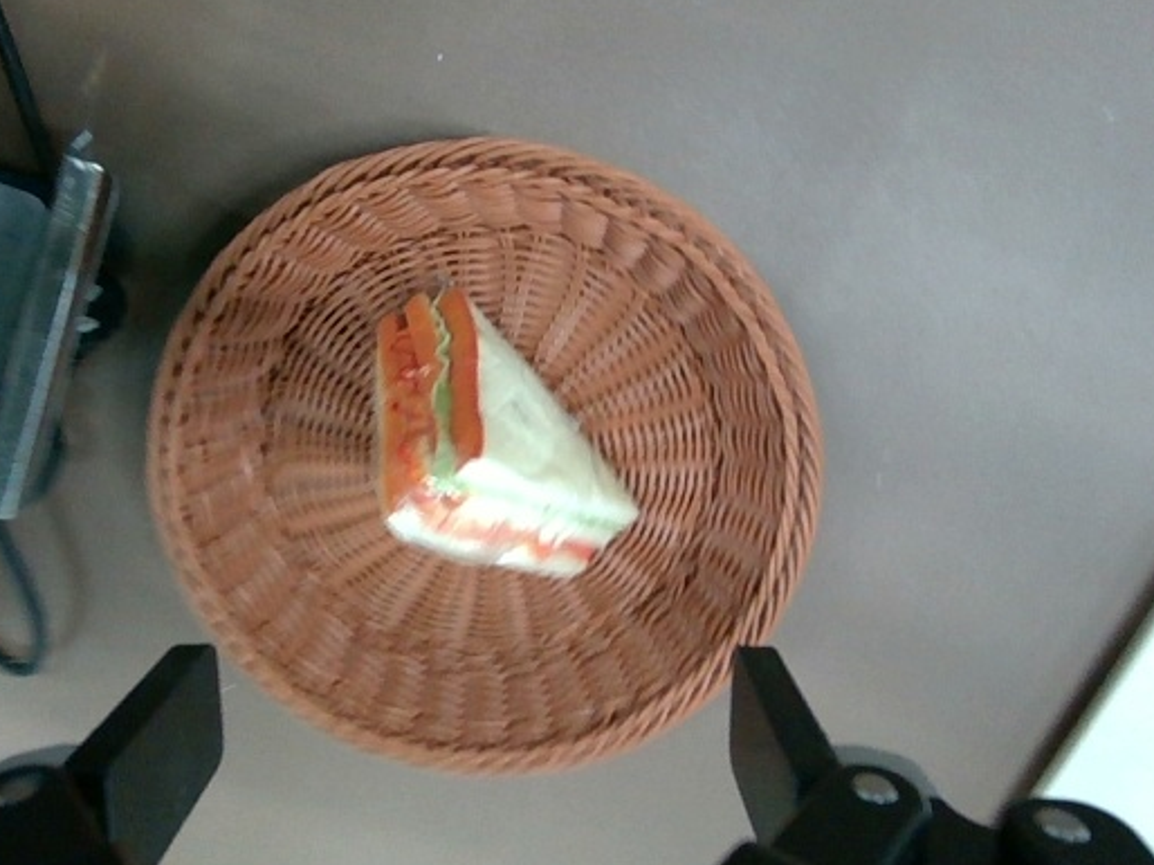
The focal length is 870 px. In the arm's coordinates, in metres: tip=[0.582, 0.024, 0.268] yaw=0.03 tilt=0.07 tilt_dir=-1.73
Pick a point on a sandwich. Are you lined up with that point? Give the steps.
Sandwich: at (486, 439)
Where the gripper would land: (518, 414)
Error right in the picture ≈ -0.010 m
Error up in the picture ≈ -0.001 m
Picture right, in the arm's axes = (cos(yaw), sin(yaw)) = (cos(0.03), sin(0.03)) = (1.000, 0.030)
Picture up, in the arm's axes = (-sin(yaw), cos(yaw)) = (-0.030, 1.000)
Move = error right × picture right + error up × picture up = -0.010 × (1.000, 0.030) + (-0.001) × (-0.030, 1.000) = (-0.010, -0.001) m
New position = tip + move = (0.582, 0.024) + (-0.010, -0.001) = (0.572, 0.023) m
Length of the move = √((-0.010)² + (-0.001)²) = 0.010 m
Lined up (within 0.02 m)? 0.010 < 0.02, so yes
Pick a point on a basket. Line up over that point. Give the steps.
Basket: at (721, 326)
Where the gripper would land: (518, 414)
Error right in the picture ≈ 0.086 m
Error up in the picture ≈ 0.024 m
Picture right, in the arm's axes = (cos(yaw), sin(yaw)) = (cos(0.03), sin(0.03)) = (1.000, 0.030)
Picture up, in the arm's axes = (-sin(yaw), cos(yaw)) = (-0.030, 1.000)
Move = error right × picture right + error up × picture up = 0.086 × (1.000, 0.030) + 0.024 × (-0.030, 1.000) = (0.085, 0.027) m
New position = tip + move = (0.582, 0.024) + (0.085, 0.027) = (0.667, 0.051) m
Length of the move = √(0.085² + 0.027²) = 0.089 m
Lined up to begin with (within 0.02 m)? 0.089 ≥ 0.02, so no
